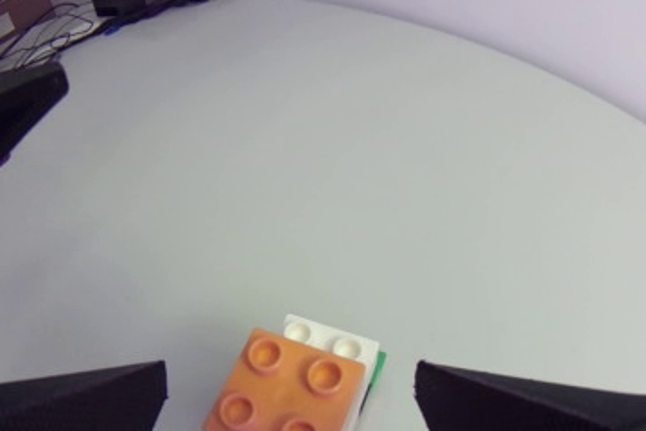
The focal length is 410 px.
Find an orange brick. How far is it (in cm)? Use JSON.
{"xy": [279, 413], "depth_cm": 12.7}
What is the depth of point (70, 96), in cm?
49.8
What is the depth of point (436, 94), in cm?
38.6
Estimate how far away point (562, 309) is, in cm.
23.0
